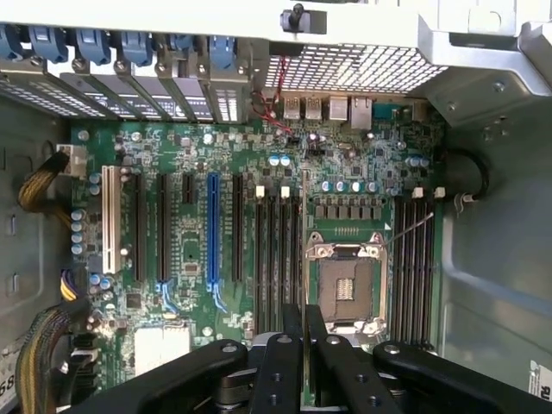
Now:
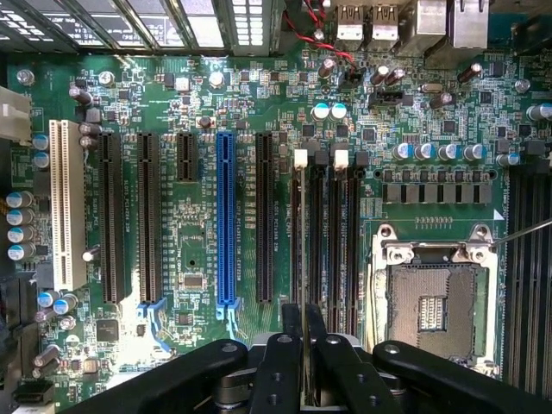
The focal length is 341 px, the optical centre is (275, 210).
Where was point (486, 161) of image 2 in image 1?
[379, 192]
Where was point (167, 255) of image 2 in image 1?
[174, 251]
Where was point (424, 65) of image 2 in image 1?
[340, 131]
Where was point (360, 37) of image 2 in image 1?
[298, 117]
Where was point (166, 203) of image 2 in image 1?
[173, 218]
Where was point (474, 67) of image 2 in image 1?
[369, 135]
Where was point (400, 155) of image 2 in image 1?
[323, 189]
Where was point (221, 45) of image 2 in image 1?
[210, 117]
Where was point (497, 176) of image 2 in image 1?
[386, 202]
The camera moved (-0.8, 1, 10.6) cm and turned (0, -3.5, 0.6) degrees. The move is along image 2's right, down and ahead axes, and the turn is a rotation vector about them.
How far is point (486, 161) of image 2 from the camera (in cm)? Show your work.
In image 1: (379, 192)
Lens distortion: small
With the camera's turn undone = (379, 192) rotated by (0, 3.5, -0.6) degrees = (402, 190)
Shift in x = 402 - 486 = -84 px
Pixels from centre = 402 - 275 = 127 px
Depth = (focal length * move right - pixels from centre * move ahead) / shift = (341 * (-0.8) - 127 * 10.6) / (-84) = (-272.8 - 1346.2) / (-84) = -1619 / (-84) = 19.3 cm
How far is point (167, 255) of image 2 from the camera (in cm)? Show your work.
In image 1: (174, 251)
Lens distortion: small
With the camera's turn undone = (174, 251) rotated by (0, 3.5, -0.6) degrees = (197, 251)
Shift in x = 197 - 167 = 30 px
Pixels from centre = 197 - 275 = -78 px
Depth = (focal length * move right - pixels from centre * move ahead) / shift = (341 * (-0.8) - (-78) * 10.6) / 30 = (-272.8 - (-826.8)) / 30 = 554 / 30 = 18.5 cm
